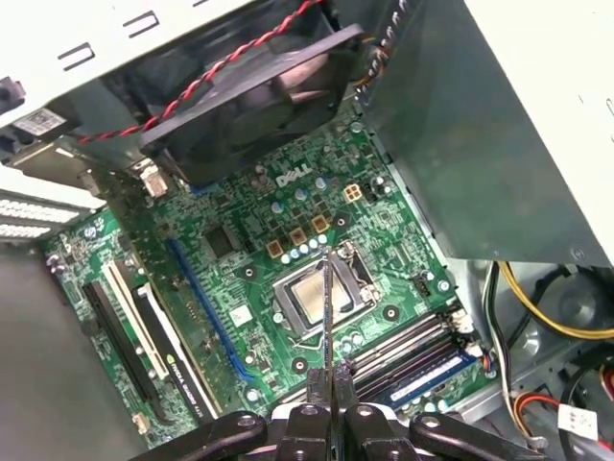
Prompt: farther from camera: the spot at pixel x=344, y=32 or the spot at pixel x=224, y=286?
Response: spot at pixel x=224, y=286

Prompt: How far does the camera sit from the spot at pixel x=305, y=171? I need it in m. Leave out the unit.
Response: 0.277

Prompt: I need to know if the spot at pixel x=202, y=423 is closer than 0.3 meters to the camera. Return a boolean.
Response: true

Prompt: Which is closer: the spot at pixel x=579, y=396, the spot at pixel x=135, y=200?
Response: spot at pixel x=135, y=200

